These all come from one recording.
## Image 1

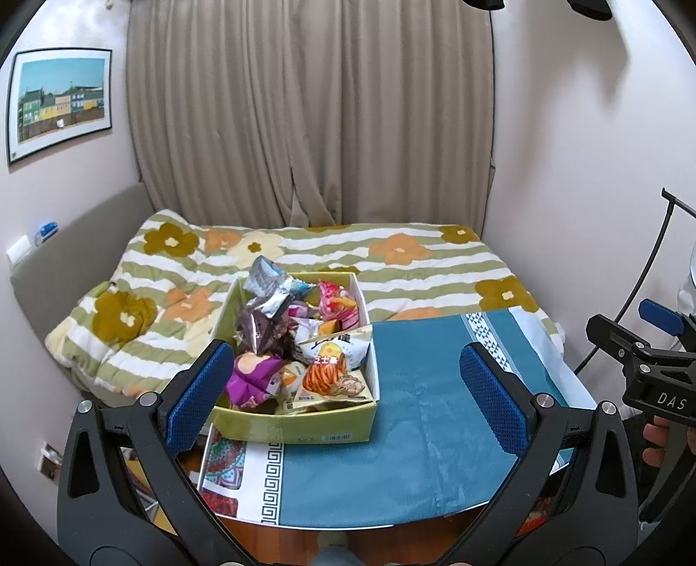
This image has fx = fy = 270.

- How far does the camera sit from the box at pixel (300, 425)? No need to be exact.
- 0.30 m
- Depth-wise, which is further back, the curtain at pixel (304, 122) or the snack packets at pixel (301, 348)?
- the curtain
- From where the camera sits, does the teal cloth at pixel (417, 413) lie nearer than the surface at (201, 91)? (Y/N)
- Y
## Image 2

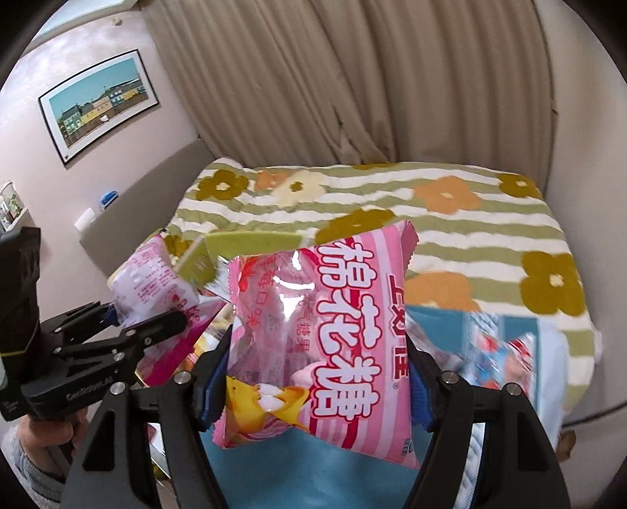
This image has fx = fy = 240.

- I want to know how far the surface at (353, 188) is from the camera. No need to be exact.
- 0.99 m
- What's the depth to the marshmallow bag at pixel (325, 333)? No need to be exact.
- 0.09 m
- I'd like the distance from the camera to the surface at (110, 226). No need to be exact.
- 0.89 m
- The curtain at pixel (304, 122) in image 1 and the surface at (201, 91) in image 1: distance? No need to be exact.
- 0.63 m
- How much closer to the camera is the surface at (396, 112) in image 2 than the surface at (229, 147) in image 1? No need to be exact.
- 0.29 m
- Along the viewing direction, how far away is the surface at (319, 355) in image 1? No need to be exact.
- 0.36 m
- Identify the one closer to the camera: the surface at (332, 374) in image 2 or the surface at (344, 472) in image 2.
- the surface at (332, 374) in image 2
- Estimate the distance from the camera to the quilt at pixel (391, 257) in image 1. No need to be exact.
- 1.22 m
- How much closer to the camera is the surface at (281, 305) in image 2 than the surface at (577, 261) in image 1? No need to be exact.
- 0.65 m
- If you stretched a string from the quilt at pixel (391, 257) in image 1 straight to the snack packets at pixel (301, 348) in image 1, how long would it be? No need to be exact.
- 0.88 m
